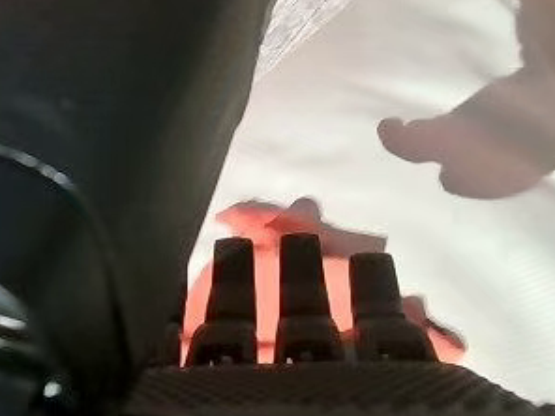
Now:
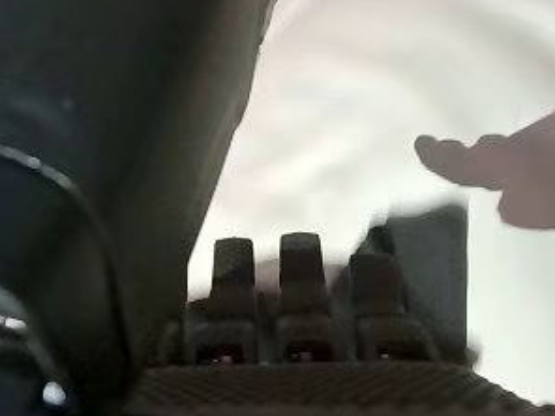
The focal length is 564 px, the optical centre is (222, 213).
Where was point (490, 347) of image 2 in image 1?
out of view
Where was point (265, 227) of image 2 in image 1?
hidden
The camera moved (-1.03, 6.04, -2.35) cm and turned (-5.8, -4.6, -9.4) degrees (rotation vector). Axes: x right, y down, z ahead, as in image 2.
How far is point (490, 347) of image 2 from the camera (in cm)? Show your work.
Same point in image 1: out of view, so can't triangulate
Estimated depth ≈ 34.3 cm
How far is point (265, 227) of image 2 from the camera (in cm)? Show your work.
Same point in image 1: hidden, so can't triangulate
Estimated depth ≈ 51.0 cm
